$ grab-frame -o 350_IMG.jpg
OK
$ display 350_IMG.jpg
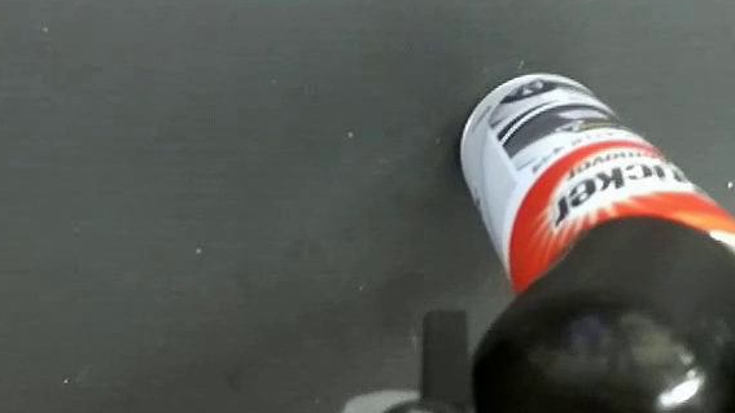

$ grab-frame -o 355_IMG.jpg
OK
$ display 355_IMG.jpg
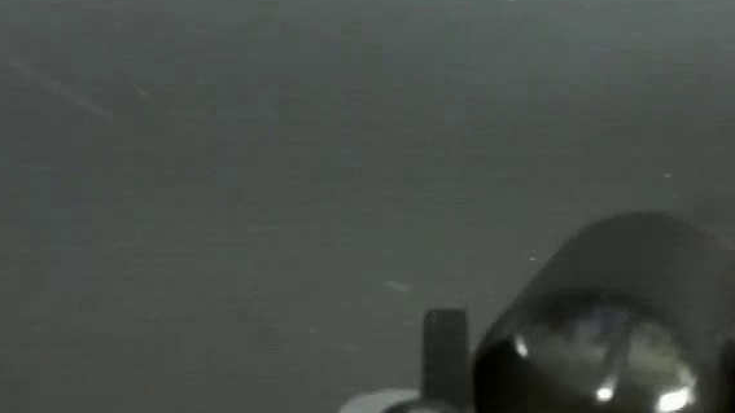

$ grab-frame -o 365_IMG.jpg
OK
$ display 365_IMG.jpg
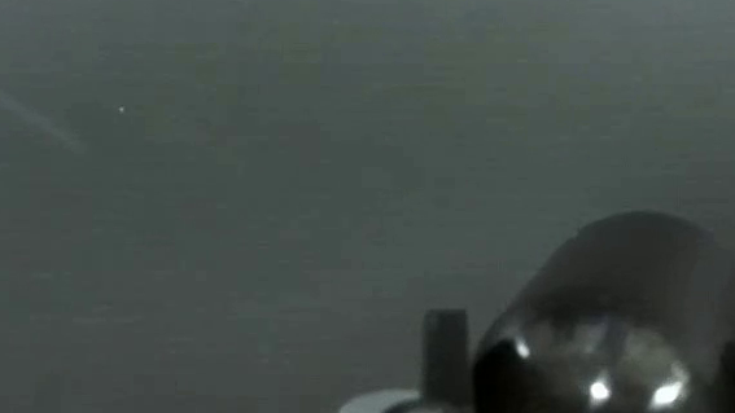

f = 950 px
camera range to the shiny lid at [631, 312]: 164 millimetres
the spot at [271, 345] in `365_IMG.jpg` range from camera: 309 millimetres
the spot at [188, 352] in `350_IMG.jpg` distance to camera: 344 millimetres
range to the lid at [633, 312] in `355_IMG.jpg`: 165 millimetres
